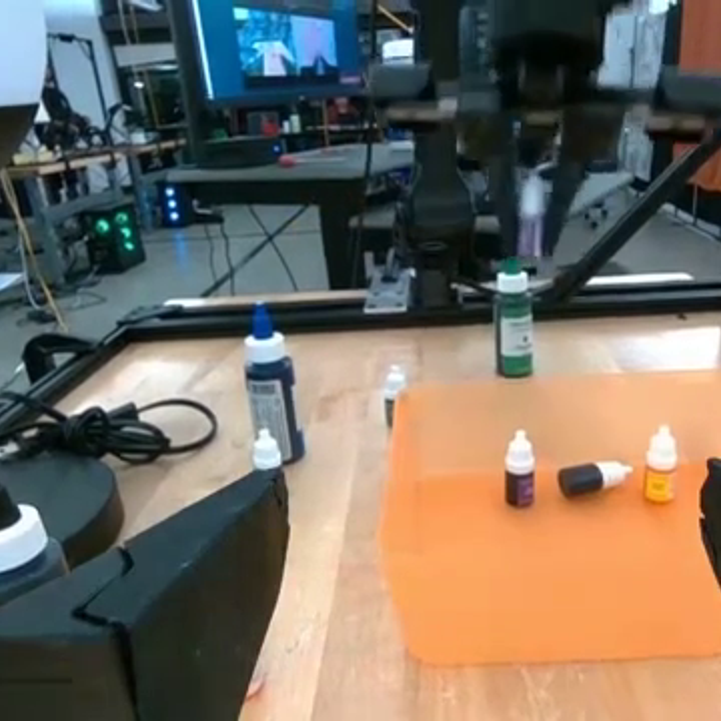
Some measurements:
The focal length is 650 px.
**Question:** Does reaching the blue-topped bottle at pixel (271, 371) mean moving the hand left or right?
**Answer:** Left.

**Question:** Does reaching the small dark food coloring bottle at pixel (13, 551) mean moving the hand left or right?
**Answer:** Left.

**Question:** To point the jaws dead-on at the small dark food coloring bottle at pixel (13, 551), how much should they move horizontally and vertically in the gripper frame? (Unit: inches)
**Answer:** Left: 6.7 inches and down: 3.7 inches.

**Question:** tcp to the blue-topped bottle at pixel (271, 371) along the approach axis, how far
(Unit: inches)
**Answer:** About 12.9 inches.

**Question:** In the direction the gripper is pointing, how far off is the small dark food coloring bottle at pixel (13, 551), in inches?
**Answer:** About 4.3 inches.

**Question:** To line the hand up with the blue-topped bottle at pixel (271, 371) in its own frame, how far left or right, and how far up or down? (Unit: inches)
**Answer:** Left: 4.8 inches and down: 4.0 inches.

